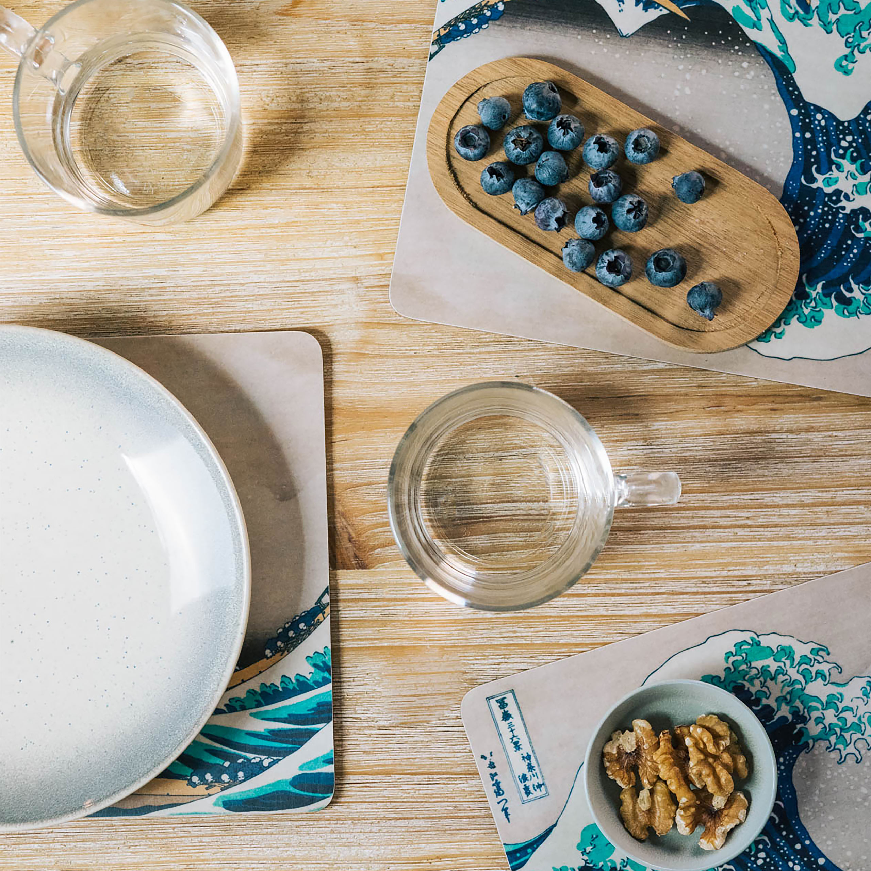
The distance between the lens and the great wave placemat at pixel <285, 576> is 42.6 cm.
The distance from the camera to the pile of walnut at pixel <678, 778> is 40.6 cm.
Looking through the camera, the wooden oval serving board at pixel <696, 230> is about 42.1 cm away.
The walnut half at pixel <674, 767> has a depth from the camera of 40.8 cm.
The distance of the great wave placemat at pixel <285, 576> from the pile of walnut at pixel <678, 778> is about 18.9 cm.
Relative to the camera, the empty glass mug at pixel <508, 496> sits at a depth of 43.0 cm.
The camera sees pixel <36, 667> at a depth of 42.0 cm.
